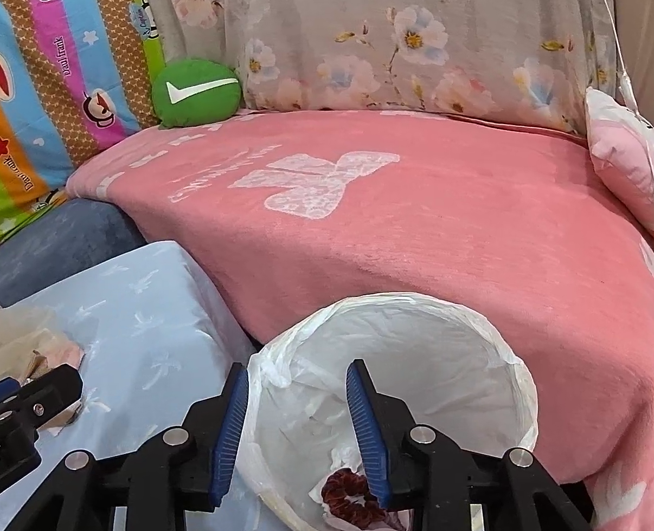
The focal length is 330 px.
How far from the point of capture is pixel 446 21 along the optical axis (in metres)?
0.646

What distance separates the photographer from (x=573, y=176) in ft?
1.618

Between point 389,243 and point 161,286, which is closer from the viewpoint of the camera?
point 389,243

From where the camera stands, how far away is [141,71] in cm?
98.4

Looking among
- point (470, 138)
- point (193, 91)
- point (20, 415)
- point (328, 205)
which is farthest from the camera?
point (193, 91)

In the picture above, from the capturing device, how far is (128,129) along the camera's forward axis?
1.027m

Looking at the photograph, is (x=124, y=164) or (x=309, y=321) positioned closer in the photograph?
(x=309, y=321)

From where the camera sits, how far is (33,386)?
94 millimetres

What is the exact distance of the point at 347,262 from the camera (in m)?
0.380

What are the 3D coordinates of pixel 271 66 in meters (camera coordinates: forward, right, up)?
(1.006, -0.173, 0.692)

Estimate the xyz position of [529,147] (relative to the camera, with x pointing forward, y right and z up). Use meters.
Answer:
(0.615, 0.452, 0.268)

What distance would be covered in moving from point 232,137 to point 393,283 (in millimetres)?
700

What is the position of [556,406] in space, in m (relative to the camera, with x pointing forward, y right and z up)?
(0.279, 0.255, -0.145)

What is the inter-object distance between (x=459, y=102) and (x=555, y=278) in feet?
2.237

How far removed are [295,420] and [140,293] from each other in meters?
0.266

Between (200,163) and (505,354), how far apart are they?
69.1 cm

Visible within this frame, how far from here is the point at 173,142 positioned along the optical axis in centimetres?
91.4

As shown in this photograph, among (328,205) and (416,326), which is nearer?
(416,326)

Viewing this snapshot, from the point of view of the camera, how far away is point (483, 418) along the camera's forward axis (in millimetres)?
294

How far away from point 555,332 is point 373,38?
0.875m

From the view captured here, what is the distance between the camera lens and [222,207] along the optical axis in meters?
0.487

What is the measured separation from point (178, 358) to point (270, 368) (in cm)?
11.1

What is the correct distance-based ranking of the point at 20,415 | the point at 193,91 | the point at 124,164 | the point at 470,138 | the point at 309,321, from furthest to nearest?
1. the point at 193,91
2. the point at 124,164
3. the point at 470,138
4. the point at 309,321
5. the point at 20,415
